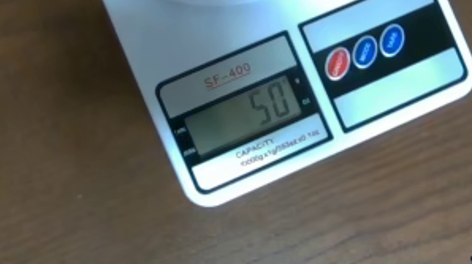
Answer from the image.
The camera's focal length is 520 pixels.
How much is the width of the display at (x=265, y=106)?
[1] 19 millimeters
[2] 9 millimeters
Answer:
[1] 19 millimeters
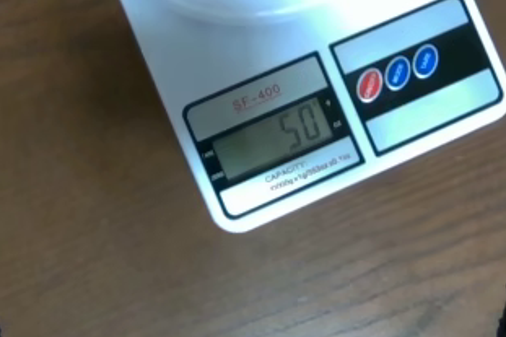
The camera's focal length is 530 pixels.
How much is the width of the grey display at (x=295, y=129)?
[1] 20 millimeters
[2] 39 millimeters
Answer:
[1] 20 millimeters
